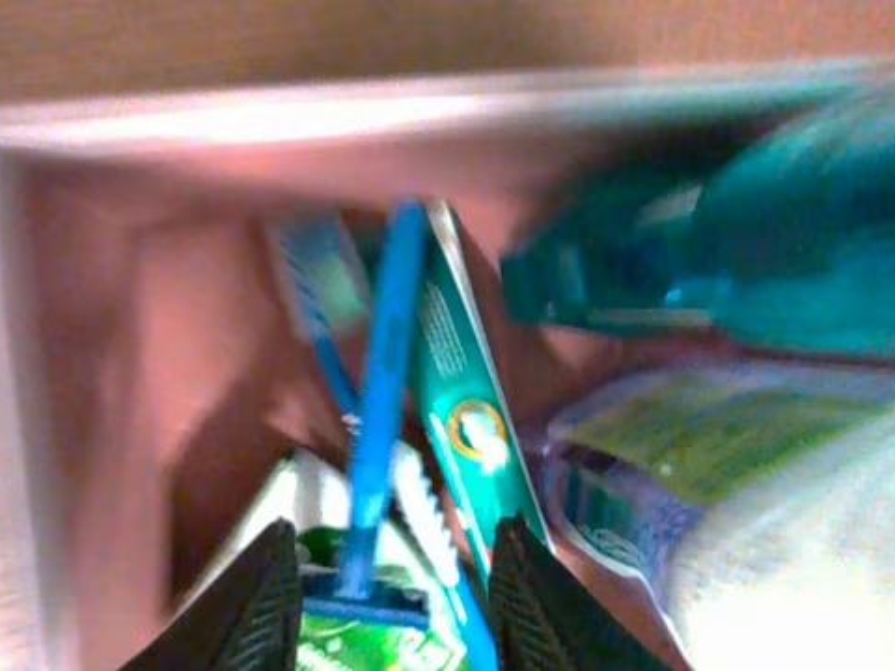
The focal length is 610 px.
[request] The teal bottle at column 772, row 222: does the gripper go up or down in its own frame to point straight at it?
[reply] For pointing at the teal bottle at column 772, row 222, the required vertical shift in the end effector's frame is up.
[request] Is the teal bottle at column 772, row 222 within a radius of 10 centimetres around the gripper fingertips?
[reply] yes
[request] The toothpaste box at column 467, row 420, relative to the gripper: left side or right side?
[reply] Right!
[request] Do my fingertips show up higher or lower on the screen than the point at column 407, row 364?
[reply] The fingertips are lower in the image.
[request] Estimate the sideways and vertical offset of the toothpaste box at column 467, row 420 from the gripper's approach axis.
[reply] Move 1.9 centimetres to the right and 2.2 centimetres down.
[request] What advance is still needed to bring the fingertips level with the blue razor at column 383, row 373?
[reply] Estimated 6.9 centimetres.
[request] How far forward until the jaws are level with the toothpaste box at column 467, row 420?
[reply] 6.9 centimetres along the approach axis.
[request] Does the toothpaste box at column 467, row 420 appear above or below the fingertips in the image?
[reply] The toothpaste box at column 467, row 420 appears above the fingertips in the image.
